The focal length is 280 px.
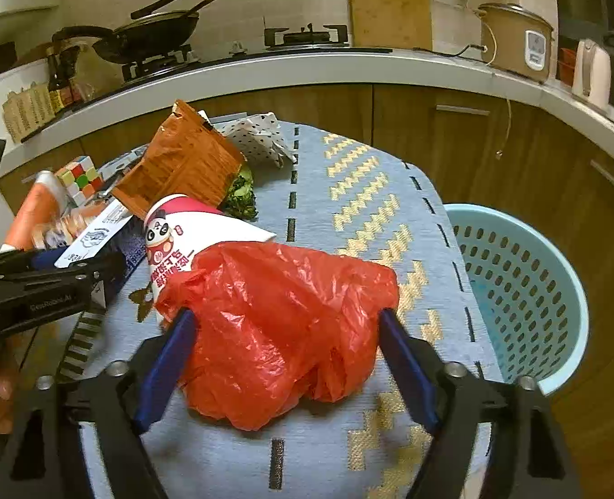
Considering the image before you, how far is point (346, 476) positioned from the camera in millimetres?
96

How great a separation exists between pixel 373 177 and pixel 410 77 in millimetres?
296

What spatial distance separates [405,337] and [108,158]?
606 mm

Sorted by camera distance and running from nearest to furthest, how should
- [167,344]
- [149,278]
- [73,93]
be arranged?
[167,344] < [149,278] < [73,93]

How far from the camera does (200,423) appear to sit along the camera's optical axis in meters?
0.116

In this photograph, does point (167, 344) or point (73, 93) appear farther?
point (73, 93)

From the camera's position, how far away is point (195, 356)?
0.350ft

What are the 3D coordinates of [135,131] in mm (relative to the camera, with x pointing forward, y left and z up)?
(422, 322, 224)

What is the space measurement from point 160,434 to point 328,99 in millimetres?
504

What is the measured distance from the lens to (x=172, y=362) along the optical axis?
83 mm

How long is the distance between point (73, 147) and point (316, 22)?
2.811ft

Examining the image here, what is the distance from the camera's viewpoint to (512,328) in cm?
33.2

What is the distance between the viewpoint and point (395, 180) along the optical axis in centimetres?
26.4

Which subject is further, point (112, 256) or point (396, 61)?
point (396, 61)

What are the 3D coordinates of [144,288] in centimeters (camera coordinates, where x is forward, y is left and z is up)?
(18.8, 12.4, -3.1)

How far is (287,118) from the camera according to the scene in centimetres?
45.7

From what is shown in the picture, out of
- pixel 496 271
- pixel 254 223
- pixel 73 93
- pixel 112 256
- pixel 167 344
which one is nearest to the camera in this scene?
pixel 167 344

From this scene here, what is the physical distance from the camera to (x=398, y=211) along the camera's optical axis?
229 mm

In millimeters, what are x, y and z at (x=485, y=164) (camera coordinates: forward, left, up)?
(555, -434, 200)

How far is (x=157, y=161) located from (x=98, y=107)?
0.371 metres

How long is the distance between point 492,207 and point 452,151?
0.810 ft

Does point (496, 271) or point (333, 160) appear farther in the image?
point (496, 271)

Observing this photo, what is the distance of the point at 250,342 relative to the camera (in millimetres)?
105
